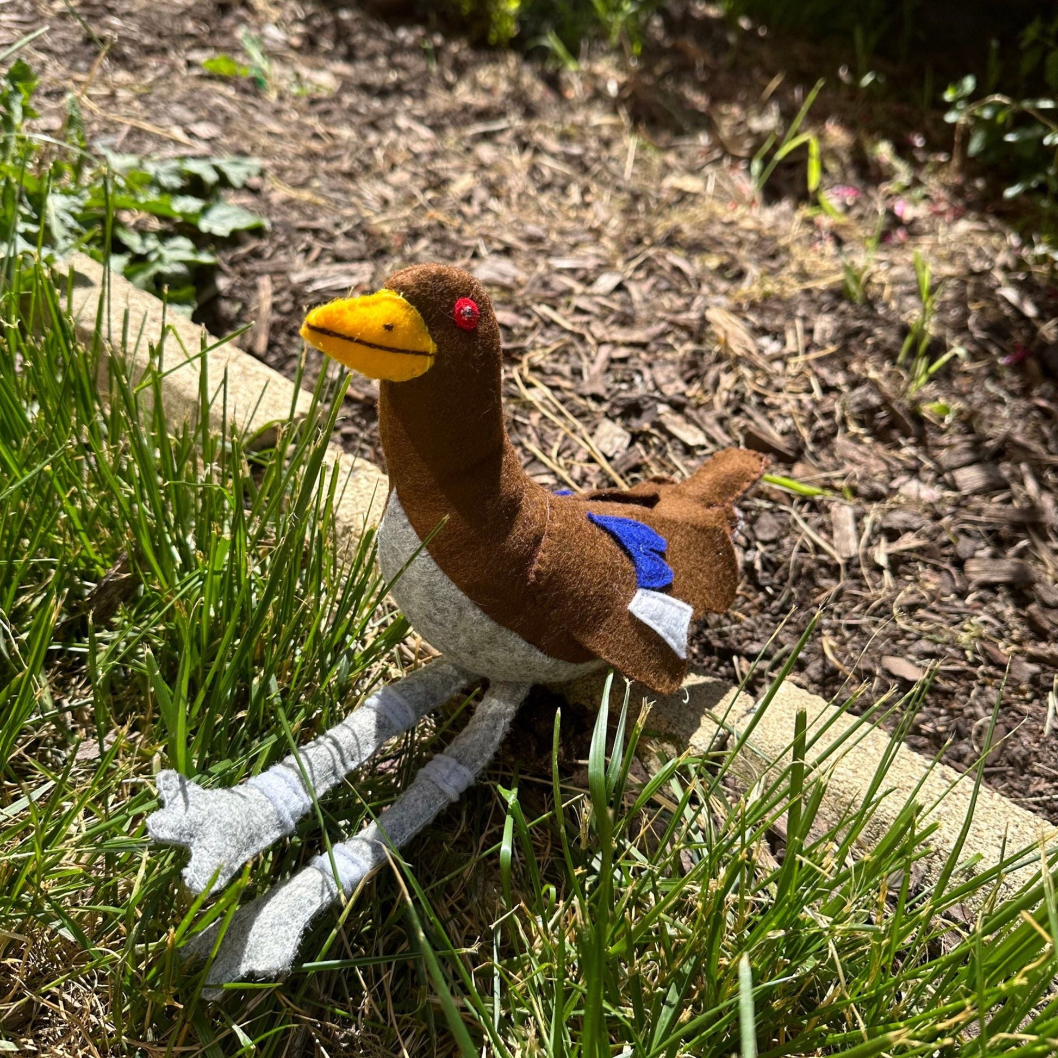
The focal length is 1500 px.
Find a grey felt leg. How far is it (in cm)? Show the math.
Pixel: (359, 855)
Endpoints: (206, 991), (527, 690)
Size in the image = √((527 − 206)² + (991 − 690)²) = 440 px
True size ≈ 12.7 cm
Distance = focal length × true size / size in the image = 1500 × 12.7 / 440 = 43.3 cm
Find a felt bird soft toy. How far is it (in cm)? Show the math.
Pixel: (460, 598)
Endpoints: (238, 979), (497, 328)
Size in the image = √((497 − 238)² + (979 − 328)²) = 701 px
True size ≈ 20.7 cm
Distance = focal length × true size / size in the image = 1500 × 20.7 / 701 = 44.3 cm
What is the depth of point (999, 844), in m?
0.493
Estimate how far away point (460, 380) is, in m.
0.426
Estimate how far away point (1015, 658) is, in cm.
57.9
